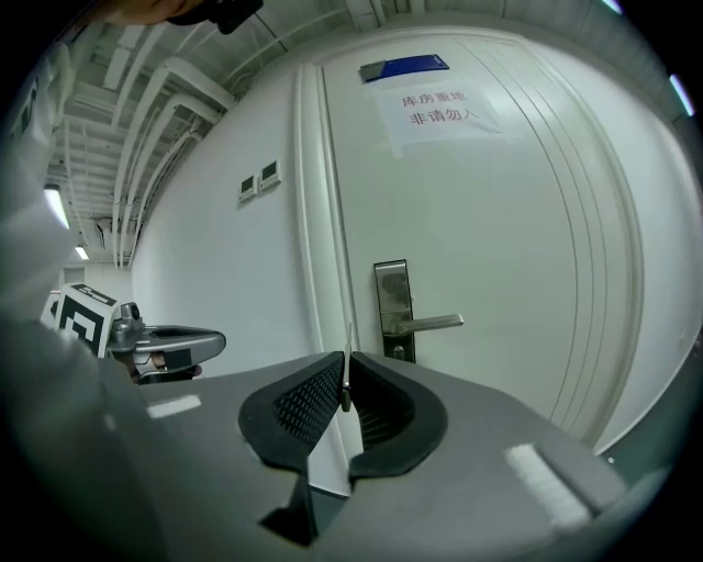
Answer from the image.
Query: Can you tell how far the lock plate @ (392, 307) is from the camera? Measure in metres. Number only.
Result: 0.339
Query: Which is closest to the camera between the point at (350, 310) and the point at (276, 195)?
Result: point at (350, 310)
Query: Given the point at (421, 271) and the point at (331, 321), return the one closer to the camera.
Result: point at (421, 271)
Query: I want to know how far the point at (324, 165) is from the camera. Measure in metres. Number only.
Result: 0.388
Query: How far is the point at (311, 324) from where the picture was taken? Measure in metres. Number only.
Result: 0.390
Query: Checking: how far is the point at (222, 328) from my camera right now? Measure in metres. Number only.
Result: 0.572
